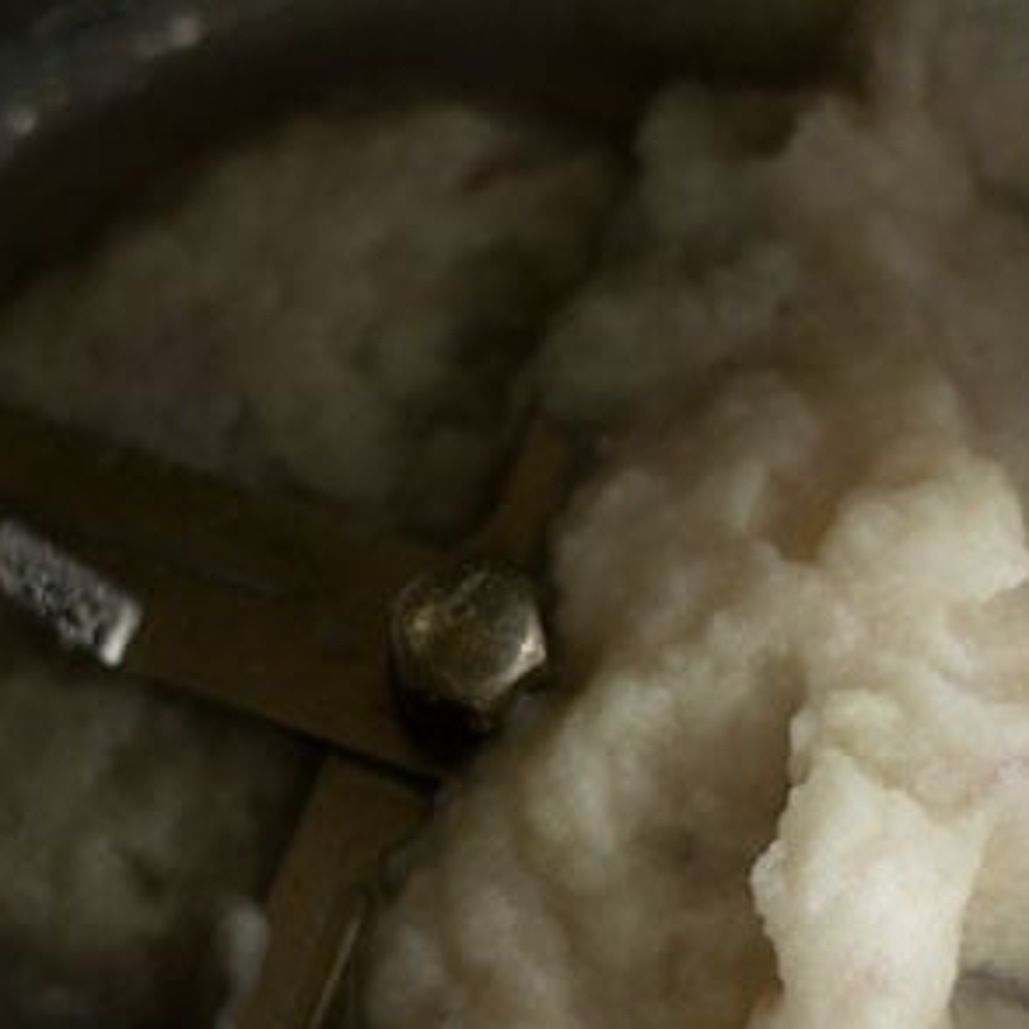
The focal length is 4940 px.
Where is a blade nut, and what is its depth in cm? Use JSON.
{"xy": [467, 642], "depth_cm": 36.1}
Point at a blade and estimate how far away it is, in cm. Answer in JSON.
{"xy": [113, 537], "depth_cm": 37.9}
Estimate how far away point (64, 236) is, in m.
0.399
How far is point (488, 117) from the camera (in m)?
0.395
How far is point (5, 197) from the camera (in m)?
0.403
